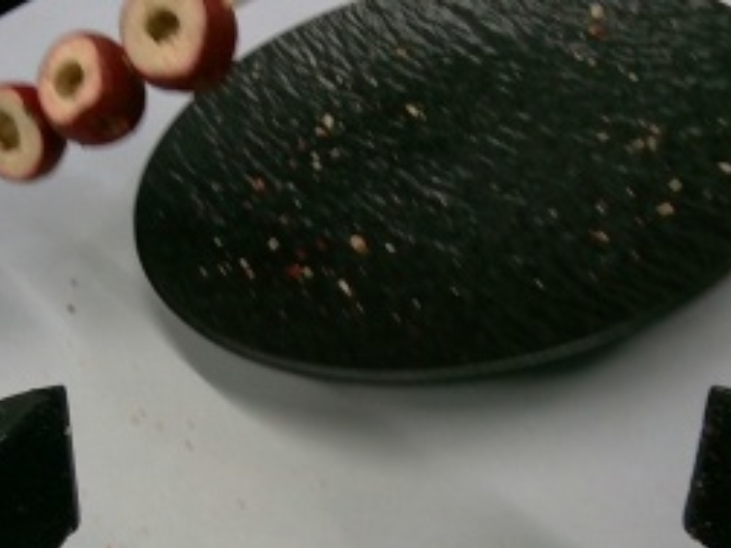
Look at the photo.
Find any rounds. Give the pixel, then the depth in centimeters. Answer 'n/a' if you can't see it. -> (94, 82), 17.4 cm
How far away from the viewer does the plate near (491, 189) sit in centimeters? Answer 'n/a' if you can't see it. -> 19.9
